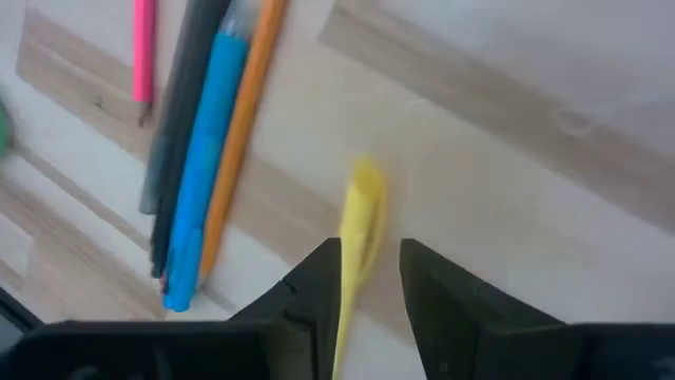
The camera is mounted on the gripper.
(1) Work out how far the yellow marker at 360,228 is from the camera's viewpoint.
Solution: Around 137 mm
(2) Where does the blue pen at 204,168 sit relative to the end effector, in its frame, along all three axes?
Solution: Left: 69 mm, up: 13 mm, forward: 47 mm
(3) How far are the fingers' ends from the orange pencil at 245,120?
Solution: Around 79 mm
(4) How far is the yellow marker at 360,228 laterally from where the fingertips are?
Solution: Left: 2 mm
